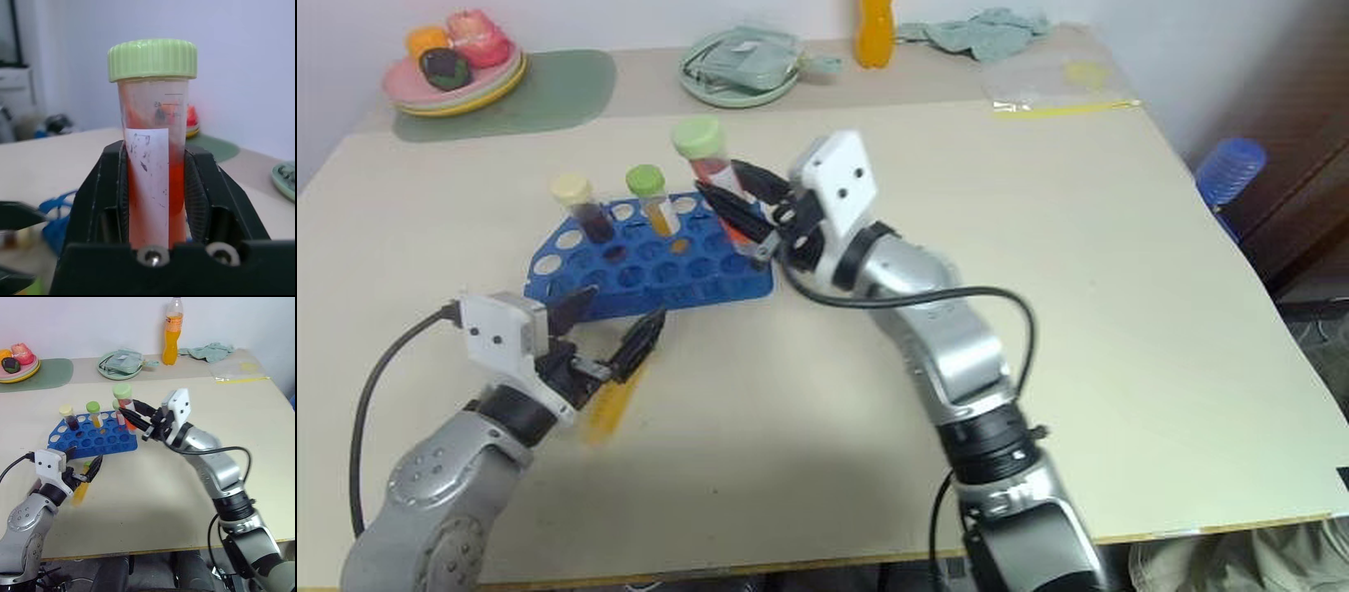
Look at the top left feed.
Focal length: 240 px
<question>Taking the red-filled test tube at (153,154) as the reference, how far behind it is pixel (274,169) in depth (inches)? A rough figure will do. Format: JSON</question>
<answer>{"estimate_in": 16}</answer>
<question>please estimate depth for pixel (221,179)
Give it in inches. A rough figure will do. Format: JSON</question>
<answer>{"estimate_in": 3}</answer>
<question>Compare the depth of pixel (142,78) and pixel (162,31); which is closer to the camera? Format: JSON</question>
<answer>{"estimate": "pixel (142,78)"}</answer>
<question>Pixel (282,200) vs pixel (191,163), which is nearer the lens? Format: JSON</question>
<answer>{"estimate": "pixel (191,163)"}</answer>
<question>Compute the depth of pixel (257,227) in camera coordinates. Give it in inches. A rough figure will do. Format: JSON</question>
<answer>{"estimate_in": 3}</answer>
